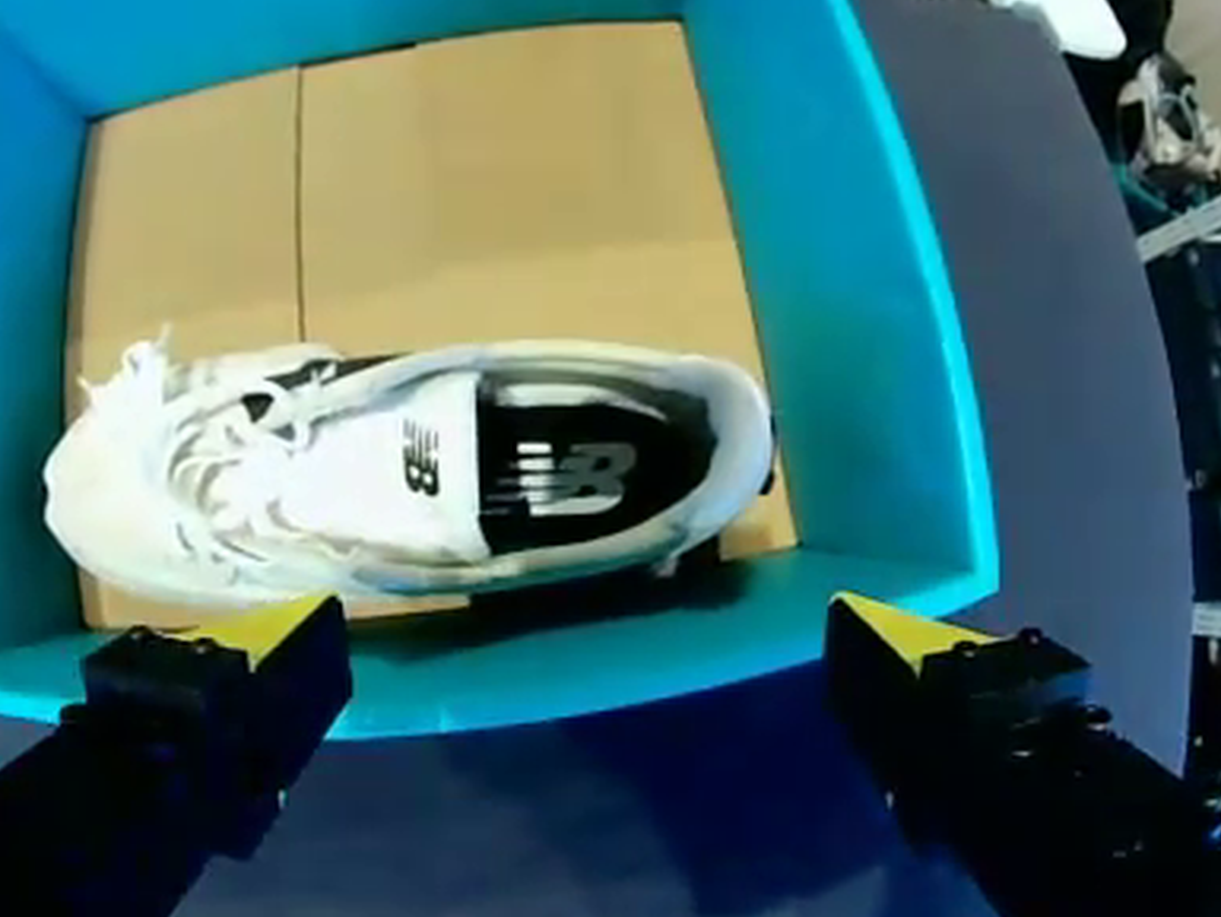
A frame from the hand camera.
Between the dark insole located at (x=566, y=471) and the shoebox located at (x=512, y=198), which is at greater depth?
The shoebox is further away.
